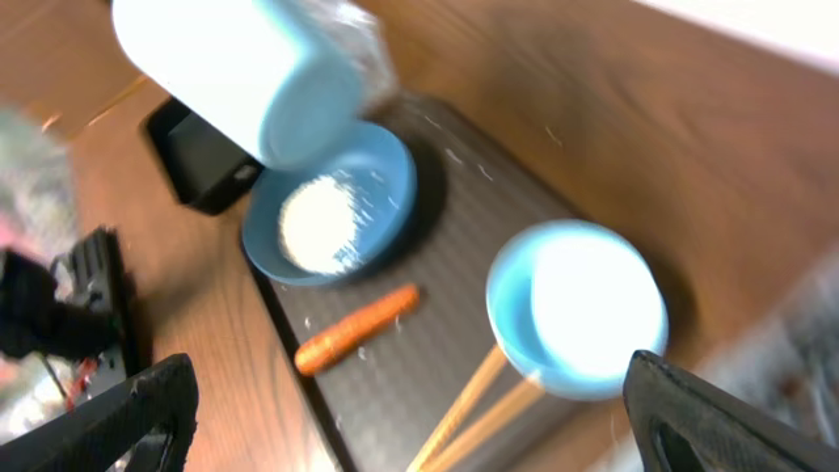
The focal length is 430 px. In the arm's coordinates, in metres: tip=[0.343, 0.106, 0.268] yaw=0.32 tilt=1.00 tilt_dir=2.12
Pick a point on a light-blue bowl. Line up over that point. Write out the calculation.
Light-blue bowl: pixel (572, 386)
Going straight down, the gripper lands at: (541, 456)
Error right in the image ≈ 0.031 m
Error up in the image ≈ 0.041 m
Image right, in the arm's axes = (cos(yaw), sin(yaw)) = (cos(0.32), sin(0.32)) = (0.949, 0.315)
Image up, in the arm's axes = (-sin(yaw), cos(yaw)) = (-0.315, 0.949)
Move = error right × image right + error up × image up = 0.031 × (0.949, 0.315) + 0.041 × (-0.315, 0.949) = (0.017, 0.049) m
New position = tip + move = (0.343, 0.106) + (0.017, 0.049) = (0.360, 0.155) m
Length of the move = √(0.017² + 0.049²) = 0.052 m
Already lined up (within 0.02 m)? 0.052 ≥ 0.02, so no
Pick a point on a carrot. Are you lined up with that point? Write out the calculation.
Carrot: pixel (331, 345)
Going straight down, the gripper lands at: (541, 456)
Error right in the image ≈ -0.175 m
Error up in the image ≈ 0.094 m
Image right, in the arm's axes = (cos(yaw), sin(yaw)) = (cos(0.32), sin(0.32)) = (0.949, 0.315)
Image up, in the arm's axes = (-sin(yaw), cos(yaw)) = (-0.315, 0.949)
Move = error right × image right + error up × image up = -0.175 × (0.949, 0.315) + 0.094 × (-0.315, 0.949) = (-0.196, 0.034) m
New position = tip + move = (0.343, 0.106) + (-0.196, 0.034) = (0.147, 0.140) m
Length of the move = √((-0.196)² + 0.034²) = 0.199 m
Lined up (within 0.02 m)? 0.199 ≥ 0.02, so no
